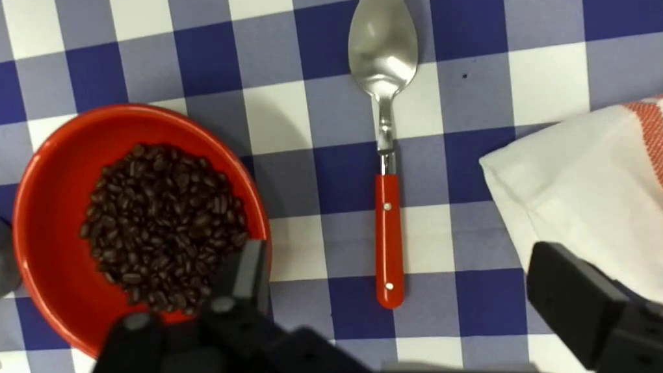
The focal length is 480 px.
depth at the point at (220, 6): 0.30 meters.
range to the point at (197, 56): 0.31 meters.
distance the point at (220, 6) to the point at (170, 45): 0.04 meters.
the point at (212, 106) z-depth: 0.31 meters.
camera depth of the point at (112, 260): 0.31 meters.
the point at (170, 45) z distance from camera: 0.31 meters.
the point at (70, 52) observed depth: 0.32 meters.
